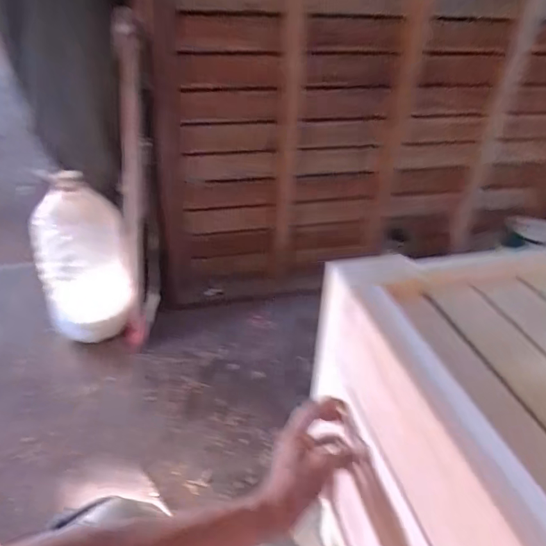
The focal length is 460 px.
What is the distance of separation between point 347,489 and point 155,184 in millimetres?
975

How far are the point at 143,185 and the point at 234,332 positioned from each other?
0.542 meters

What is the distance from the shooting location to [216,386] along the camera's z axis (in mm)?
1084

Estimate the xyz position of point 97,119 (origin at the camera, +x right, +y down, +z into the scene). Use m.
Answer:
(-0.498, -0.434, 1.294)

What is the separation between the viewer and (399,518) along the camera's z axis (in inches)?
18.62

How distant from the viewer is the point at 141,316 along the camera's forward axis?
1.119 meters

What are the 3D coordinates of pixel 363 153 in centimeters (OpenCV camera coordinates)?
(5.7, -7.5, 28.8)

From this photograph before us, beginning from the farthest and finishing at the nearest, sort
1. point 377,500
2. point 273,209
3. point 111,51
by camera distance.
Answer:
point 273,209 → point 111,51 → point 377,500

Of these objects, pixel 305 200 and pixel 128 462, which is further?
pixel 305 200

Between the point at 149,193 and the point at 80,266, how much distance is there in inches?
15.19

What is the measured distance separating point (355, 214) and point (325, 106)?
47.51 inches

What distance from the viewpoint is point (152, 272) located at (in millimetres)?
1109

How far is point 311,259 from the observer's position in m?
1.409

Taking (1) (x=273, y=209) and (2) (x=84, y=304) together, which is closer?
(2) (x=84, y=304)

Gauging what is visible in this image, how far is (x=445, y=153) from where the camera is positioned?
133.8 centimetres

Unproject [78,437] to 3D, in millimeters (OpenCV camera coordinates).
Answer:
(-402, 339, 945)

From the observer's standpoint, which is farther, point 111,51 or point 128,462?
point 111,51

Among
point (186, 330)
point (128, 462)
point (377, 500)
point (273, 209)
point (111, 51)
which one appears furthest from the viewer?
point (273, 209)

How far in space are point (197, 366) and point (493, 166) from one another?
105.4cm

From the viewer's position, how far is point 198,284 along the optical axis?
4.369 feet

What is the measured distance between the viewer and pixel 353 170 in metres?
0.316

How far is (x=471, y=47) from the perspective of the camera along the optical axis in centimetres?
113.2

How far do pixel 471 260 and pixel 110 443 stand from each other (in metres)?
0.778
